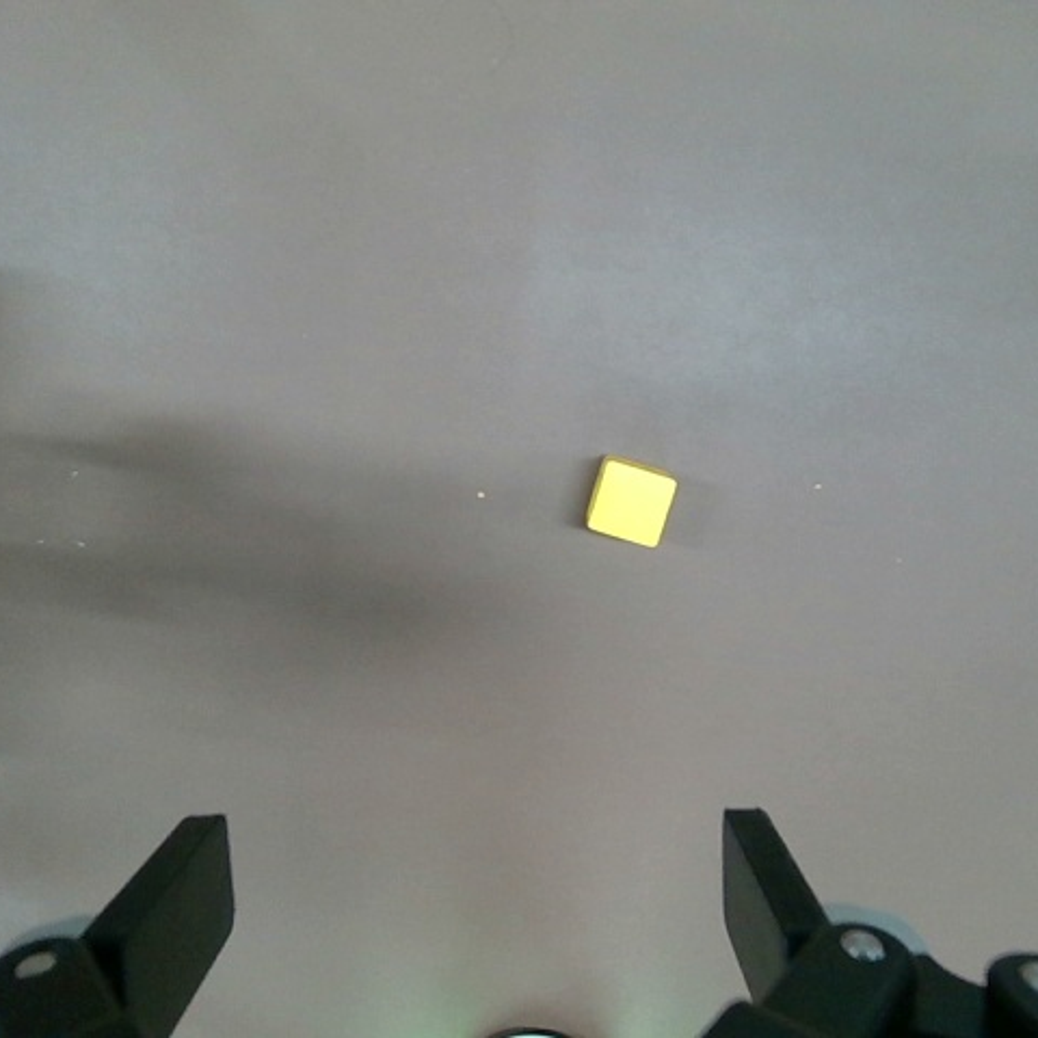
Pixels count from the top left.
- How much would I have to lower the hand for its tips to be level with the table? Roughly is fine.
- The tips are 466 mm up.
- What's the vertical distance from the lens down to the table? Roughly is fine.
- The camera is at 615 mm.
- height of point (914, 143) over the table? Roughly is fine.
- Its height is 0 mm.
